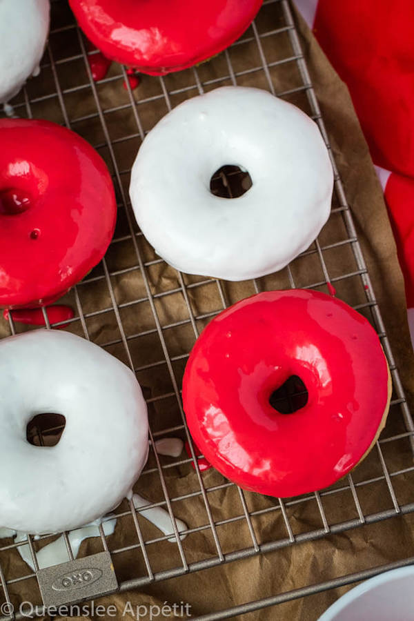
the white glazed donut located at column 248, row 214 ↔ the donut located at column 263, row 368 distance: 6.4 centimetres
the point at column 128, row 114 ↔ the point at column 31, row 506 distance: 18.9 centimetres
the point at column 254, row 199 ↔ the point at column 85, row 383 distance: 10.4 centimetres
the white glazed donut located at column 248, row 214 depth (from camera): 42.4 centimetres
the point at column 85, row 383 distance from viewpoint: 42.2 centimetres
